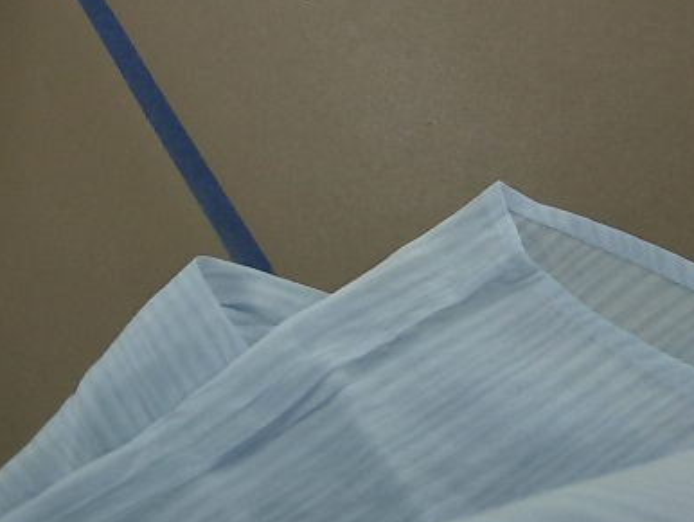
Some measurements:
For the spot at pixel (x=540, y=76) and the spot at pixel (x=69, y=8), which is farther from the camera?
A: the spot at pixel (x=540, y=76)
B: the spot at pixel (x=69, y=8)
Answer: B: the spot at pixel (x=69, y=8)
How far is the spot at pixel (x=223, y=146) from where the picture was taken?
A: 30.3 cm
B: 16.0 cm
Answer: A: 30.3 cm
How far would I have to move to get from the spot at pixel (x=142, y=254) to the spot at pixel (x=473, y=126) in a straight line?
A: 25.1 cm
B: 12.4 cm
C: 6.1 cm
D: 3.0 cm
Answer: B: 12.4 cm
